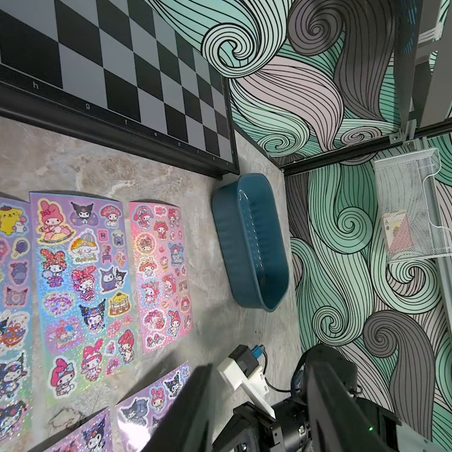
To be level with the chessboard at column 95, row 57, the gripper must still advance 23.5 cm.
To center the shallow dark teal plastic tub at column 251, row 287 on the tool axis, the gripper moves 2.0 cm left and 19.6 cm down.
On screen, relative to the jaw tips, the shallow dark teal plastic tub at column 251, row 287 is higher.
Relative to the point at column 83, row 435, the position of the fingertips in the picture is higher.
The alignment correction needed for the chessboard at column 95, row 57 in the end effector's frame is 16.6 cm left and 11.8 cm up.
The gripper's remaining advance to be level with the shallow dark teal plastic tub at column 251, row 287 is 29.1 cm.
